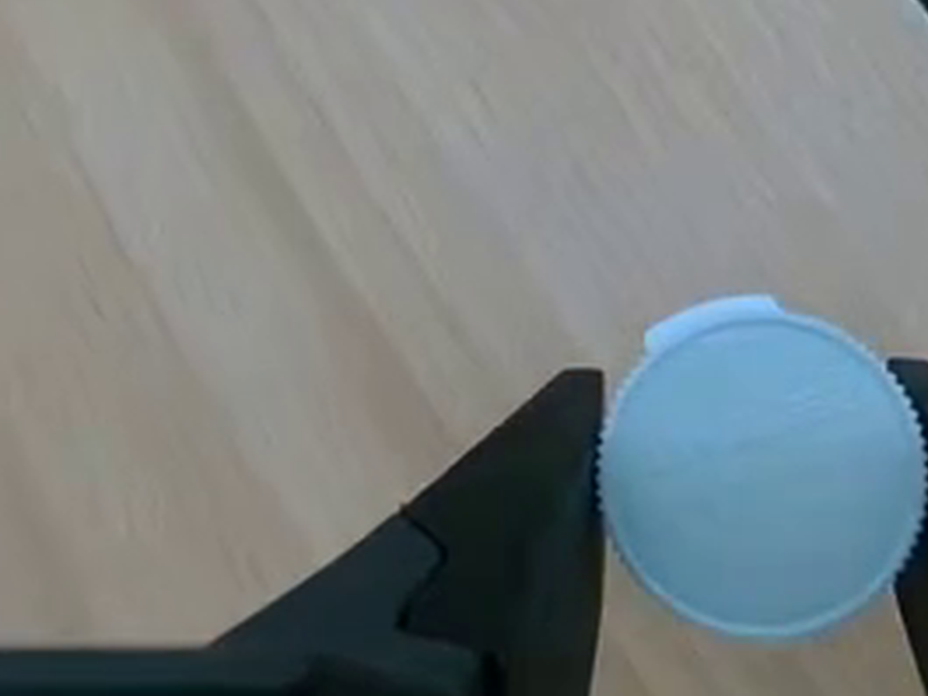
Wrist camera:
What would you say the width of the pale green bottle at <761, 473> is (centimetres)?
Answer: Somewhere near 2.6 cm.
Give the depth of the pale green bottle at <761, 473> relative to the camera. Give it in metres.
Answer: It's about 0.091 m away.
